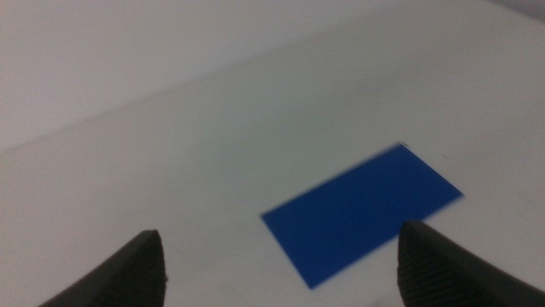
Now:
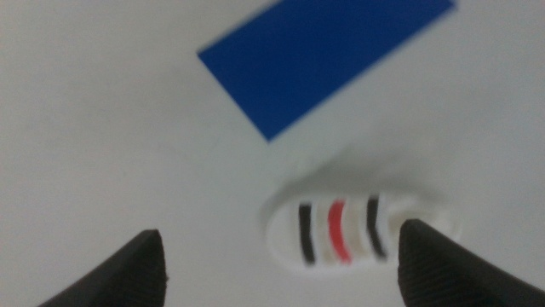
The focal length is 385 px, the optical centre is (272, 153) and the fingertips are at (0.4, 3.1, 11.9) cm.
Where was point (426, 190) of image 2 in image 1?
out of view
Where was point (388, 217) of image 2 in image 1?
out of view
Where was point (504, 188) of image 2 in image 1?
out of view
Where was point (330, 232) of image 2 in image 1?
out of view
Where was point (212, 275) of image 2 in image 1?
out of view
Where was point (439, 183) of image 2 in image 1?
out of view
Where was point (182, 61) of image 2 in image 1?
[249, 220]
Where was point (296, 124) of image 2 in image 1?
[335, 277]
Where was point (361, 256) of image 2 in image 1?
out of view
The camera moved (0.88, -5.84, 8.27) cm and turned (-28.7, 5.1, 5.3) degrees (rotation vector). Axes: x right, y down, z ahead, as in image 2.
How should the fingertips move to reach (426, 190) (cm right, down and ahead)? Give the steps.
In image 1: out of view, so can't triangulate
Depth ≈ 29.3 cm
Right of the camera = (x − centre x) × depth / focal length = (426 − 272) × 29.3 / 385 = 11.7 cm
Down from the camera = (y − centre y) × depth / focal length = (190 − 153) × 29.3 / 385 = 2.8 cm
Offset = (right, down, depth) − fingertips = (11.7, 2.8, 29.3) − (0.4, 3.1, 11.9) = (11.3, -0.3, 17.4) cm
Is that point where the fingertips would close? no
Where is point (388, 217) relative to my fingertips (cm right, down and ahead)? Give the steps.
In image 1: out of view, so can't triangulate
Depth ≈ 28.7 cm
Right of the camera = (x − centre x) × depth / focal length = (388 − 272) × 28.7 / 385 = 8.6 cm
Down from the camera = (y − centre y) × depth / focal length = (217 − 153) × 28.7 / 385 = 4.8 cm
Offset = (right, down, depth) − fingertips = (8.6, 4.8, 28.7) − (0.4, 3.1, 11.9) = (8.2, 1.7, 16.8) cm
Is that point where the fingertips would close? no
